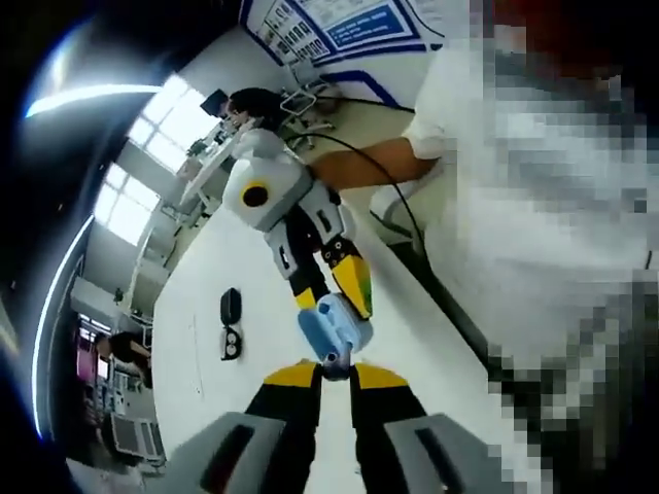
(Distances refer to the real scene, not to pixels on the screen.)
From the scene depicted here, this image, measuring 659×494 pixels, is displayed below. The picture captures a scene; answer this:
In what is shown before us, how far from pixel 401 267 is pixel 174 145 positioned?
4885 millimetres

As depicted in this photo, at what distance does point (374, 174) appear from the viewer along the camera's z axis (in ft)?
1.002

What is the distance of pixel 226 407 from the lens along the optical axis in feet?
1.171

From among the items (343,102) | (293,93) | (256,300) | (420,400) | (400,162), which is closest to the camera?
(420,400)

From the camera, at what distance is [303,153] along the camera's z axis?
2299mm

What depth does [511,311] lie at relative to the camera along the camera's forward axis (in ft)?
0.677

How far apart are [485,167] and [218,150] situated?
240.2 cm

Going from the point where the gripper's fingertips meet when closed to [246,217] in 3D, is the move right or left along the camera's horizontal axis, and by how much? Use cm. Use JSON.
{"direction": "left", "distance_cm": 7.9}

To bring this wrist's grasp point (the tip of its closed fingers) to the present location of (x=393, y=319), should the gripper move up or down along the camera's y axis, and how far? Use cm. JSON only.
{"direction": "down", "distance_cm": 2.8}

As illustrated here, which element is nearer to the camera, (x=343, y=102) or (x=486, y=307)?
(x=486, y=307)

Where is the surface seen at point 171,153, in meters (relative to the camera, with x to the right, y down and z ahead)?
(-3.328, -2.184, 3.092)

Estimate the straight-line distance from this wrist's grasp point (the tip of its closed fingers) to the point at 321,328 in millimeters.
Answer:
30

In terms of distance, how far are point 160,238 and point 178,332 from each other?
4503mm

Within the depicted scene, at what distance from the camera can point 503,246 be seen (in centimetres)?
21.3

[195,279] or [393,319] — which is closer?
[393,319]

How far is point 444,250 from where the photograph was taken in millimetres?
322

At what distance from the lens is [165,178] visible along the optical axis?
327.9cm

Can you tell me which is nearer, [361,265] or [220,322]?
[361,265]

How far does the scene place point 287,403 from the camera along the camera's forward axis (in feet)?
0.211

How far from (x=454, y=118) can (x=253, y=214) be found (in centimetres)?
28.1

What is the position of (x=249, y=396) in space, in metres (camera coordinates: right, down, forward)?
(-0.164, 0.264, 0.338)

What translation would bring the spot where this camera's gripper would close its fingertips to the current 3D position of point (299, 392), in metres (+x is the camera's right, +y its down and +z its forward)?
(-0.011, 0.002, -0.050)

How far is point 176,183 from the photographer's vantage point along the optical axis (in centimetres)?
348.9

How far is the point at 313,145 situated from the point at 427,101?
2.314 m

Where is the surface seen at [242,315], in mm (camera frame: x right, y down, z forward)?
(-205, 122, 443)

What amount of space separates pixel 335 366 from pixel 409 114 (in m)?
2.206

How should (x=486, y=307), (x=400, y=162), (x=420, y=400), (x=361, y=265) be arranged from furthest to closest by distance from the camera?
(x=400, y=162) > (x=486, y=307) > (x=420, y=400) > (x=361, y=265)
